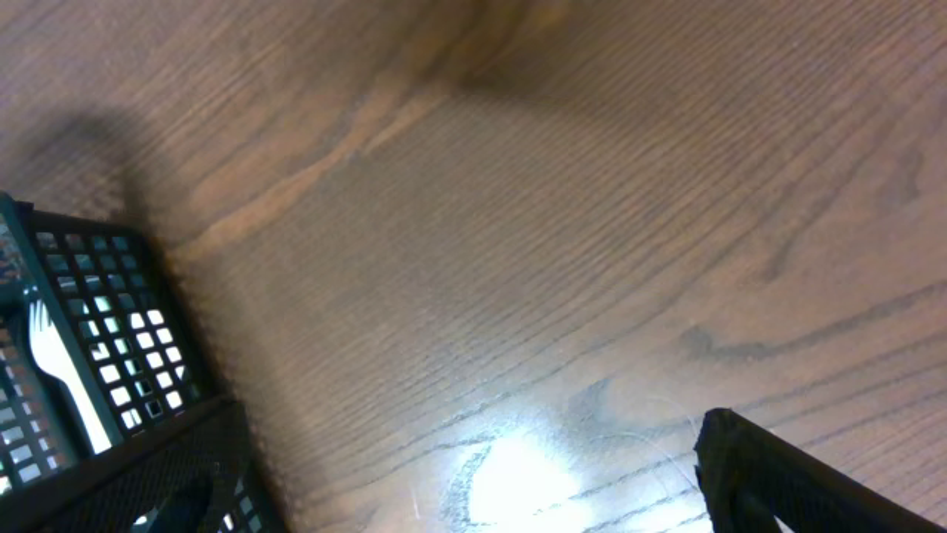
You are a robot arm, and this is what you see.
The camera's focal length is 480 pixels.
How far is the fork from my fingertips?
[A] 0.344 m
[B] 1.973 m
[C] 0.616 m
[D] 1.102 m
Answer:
A
